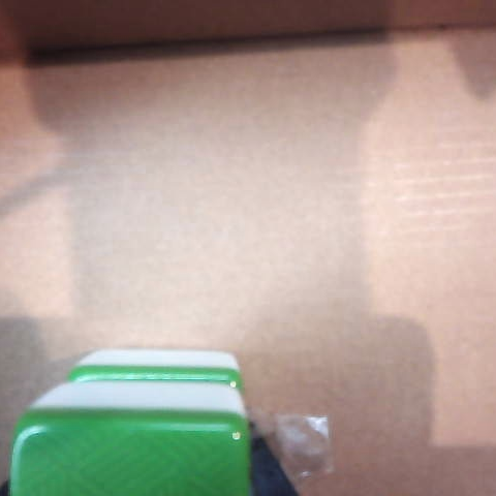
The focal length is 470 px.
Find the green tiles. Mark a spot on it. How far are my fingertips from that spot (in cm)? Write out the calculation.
Where the fingertips would meet: at (158, 437), depth ~ 9.5 cm
Green tiles: at (133, 450), depth ~ 5.9 cm
Forward = object depth - fingertip depth = 5.9 - 9.5 = -3.6 cm
Right of the fingertips ~ 0.0 cm
Down from the fingertips ~ -1.3 cm
Straight-line distance = sqrt(forward**2 + right**2 + down**2) = sqrt((-3.6)**2 + 0.0**2 + (-1.3)**2) = 3.8 cm
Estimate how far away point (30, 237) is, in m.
0.10
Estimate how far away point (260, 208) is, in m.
0.10
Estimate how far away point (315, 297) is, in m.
0.10
